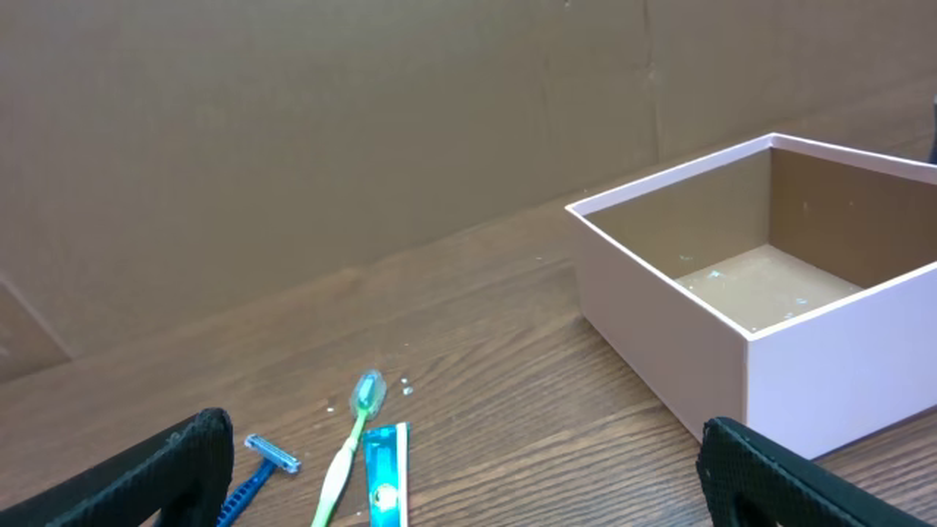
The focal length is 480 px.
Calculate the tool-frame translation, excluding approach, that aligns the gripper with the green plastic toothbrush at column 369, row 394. 3.1 inches left and 7.3 inches down.
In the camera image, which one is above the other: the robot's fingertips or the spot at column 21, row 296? The spot at column 21, row 296.
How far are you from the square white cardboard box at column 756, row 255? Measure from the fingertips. Approx. 15.8 inches.
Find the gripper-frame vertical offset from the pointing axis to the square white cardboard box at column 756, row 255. 4.0 inches down.
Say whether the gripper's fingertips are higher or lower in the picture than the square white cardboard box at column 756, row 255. Lower.
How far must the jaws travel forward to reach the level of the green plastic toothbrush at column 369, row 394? Approx. 8.7 inches.
